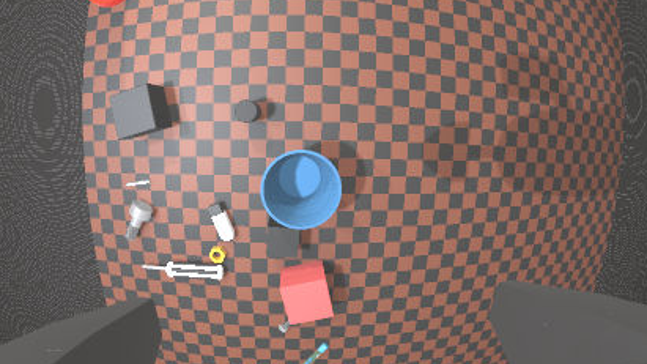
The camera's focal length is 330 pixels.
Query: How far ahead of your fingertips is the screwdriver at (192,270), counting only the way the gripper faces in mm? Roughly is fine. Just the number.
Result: 308
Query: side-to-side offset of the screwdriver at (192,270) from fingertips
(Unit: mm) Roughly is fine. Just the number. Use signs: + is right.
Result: -144
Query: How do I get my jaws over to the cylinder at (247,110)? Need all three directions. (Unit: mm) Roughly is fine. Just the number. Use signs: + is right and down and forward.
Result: (-59, -49, 290)
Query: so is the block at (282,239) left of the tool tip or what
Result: yep
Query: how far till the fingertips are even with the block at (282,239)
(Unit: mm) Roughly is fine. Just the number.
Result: 293
